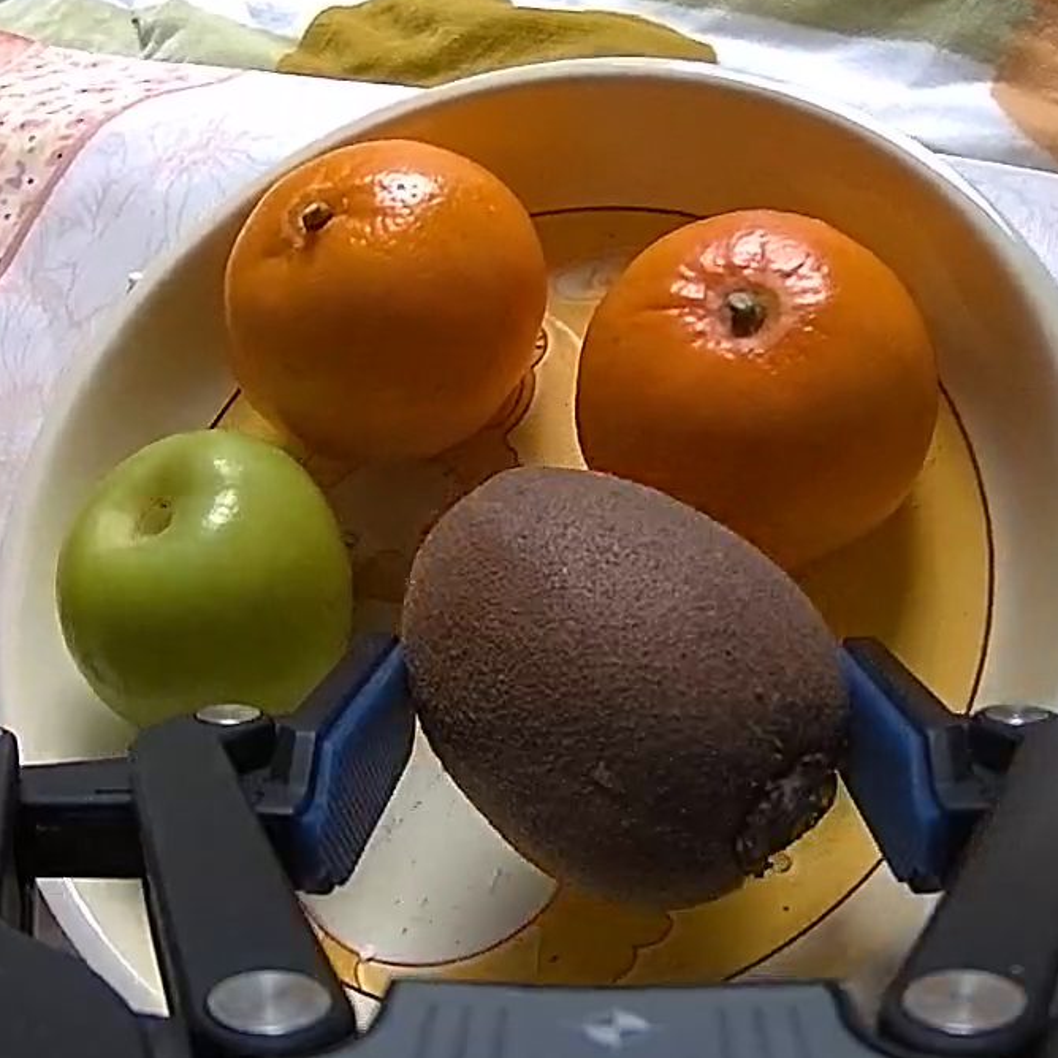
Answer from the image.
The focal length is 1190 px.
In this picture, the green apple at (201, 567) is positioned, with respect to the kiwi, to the left.
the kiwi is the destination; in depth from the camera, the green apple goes closer
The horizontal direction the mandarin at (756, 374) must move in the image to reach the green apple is left.
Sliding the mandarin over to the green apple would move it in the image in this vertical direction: down.
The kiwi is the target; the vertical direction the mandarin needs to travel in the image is down.
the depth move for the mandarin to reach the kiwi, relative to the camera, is closer
